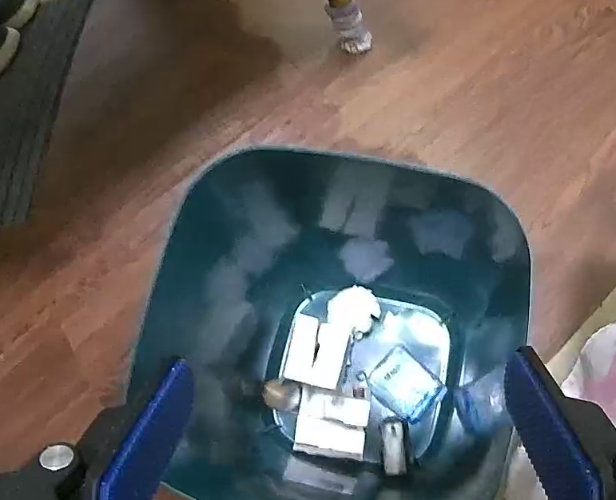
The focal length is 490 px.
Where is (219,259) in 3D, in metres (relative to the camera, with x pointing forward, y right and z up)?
(0.374, -0.068, -0.008)

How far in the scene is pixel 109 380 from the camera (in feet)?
1.912

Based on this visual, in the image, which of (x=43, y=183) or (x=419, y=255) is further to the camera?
(x=43, y=183)

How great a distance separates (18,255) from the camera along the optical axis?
0.676 metres

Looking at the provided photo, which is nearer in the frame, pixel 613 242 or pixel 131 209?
pixel 613 242

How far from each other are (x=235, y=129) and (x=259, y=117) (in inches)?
1.49

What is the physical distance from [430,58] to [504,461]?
0.584m

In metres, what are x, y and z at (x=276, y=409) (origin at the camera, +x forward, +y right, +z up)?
(0.514, -0.035, -0.173)

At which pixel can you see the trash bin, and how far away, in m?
[189, 260], 0.332 m

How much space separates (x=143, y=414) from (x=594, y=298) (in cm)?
55.4

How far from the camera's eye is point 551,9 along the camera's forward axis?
0.655 meters

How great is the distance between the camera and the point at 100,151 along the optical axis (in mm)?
711

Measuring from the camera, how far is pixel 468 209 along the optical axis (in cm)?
30.5

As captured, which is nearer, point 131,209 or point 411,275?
point 411,275

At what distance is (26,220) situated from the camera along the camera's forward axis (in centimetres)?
69.5

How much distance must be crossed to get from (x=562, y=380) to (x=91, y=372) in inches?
22.69

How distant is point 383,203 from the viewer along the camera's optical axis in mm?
345

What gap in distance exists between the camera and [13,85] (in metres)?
0.818
